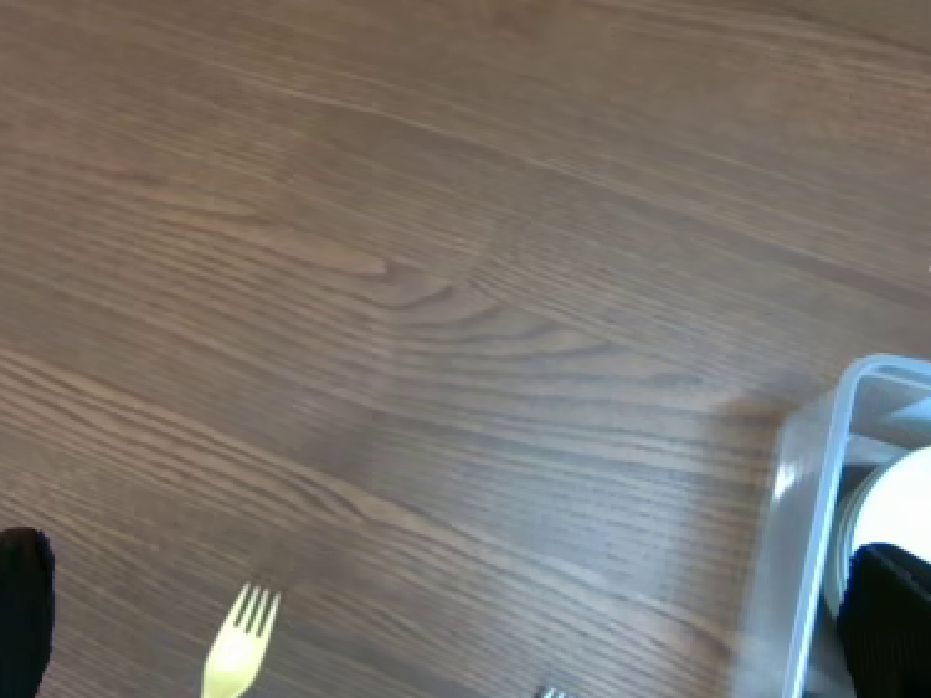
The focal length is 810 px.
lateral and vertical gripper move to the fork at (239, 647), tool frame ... 10.7 centimetres left / 26.3 centimetres down
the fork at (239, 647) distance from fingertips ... 35.2 centimetres
